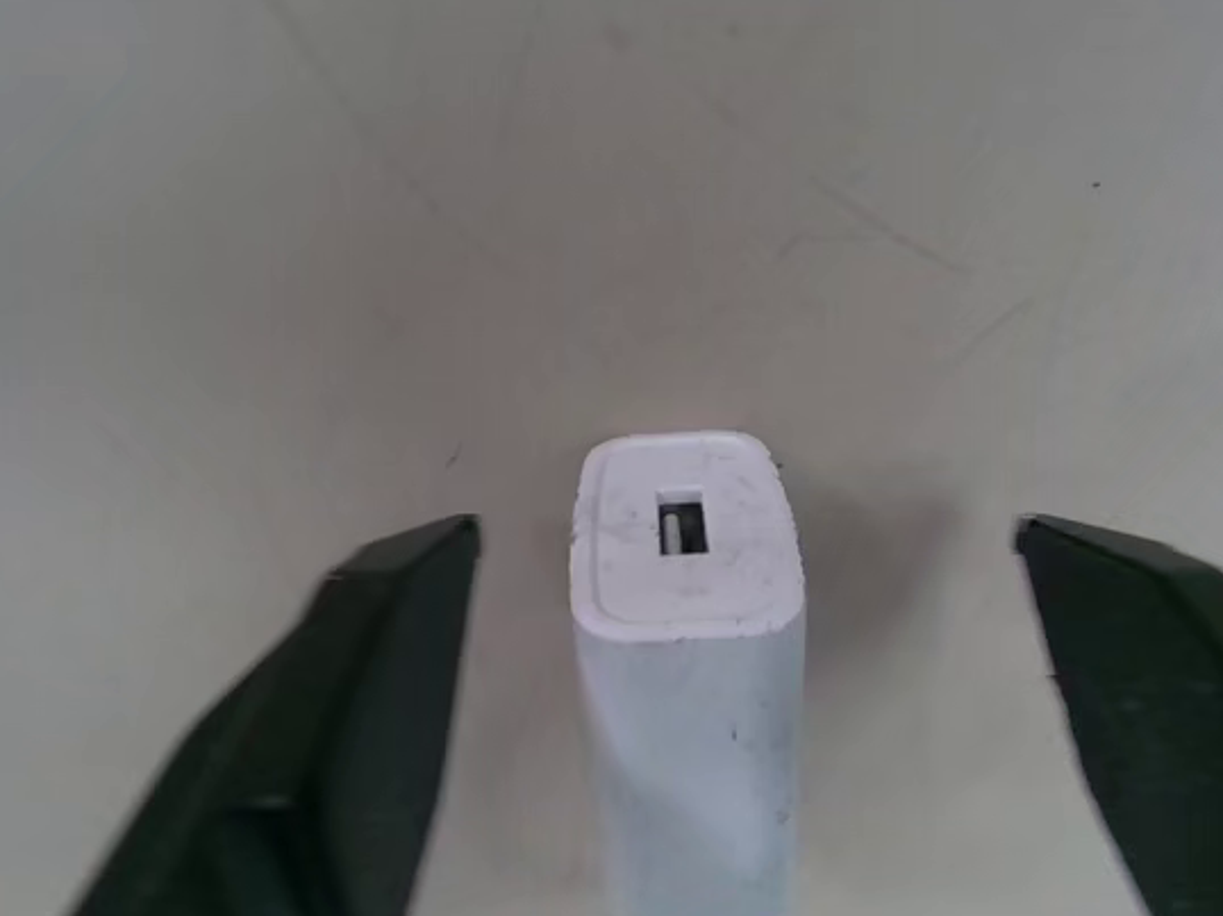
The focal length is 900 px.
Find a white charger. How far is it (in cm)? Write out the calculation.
Location: (687, 571)
Opposite edges: (583, 684), (801, 684)
Apparent span = 801 − 583 = 218 px
Real span ≈ 2.1 cm
Depth = focal length × real span ÷ apparent span = 900 × 2.1 ÷ 218 = 8.7 cm
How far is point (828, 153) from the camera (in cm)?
9.2
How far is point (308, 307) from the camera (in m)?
0.098
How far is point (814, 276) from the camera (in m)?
0.099
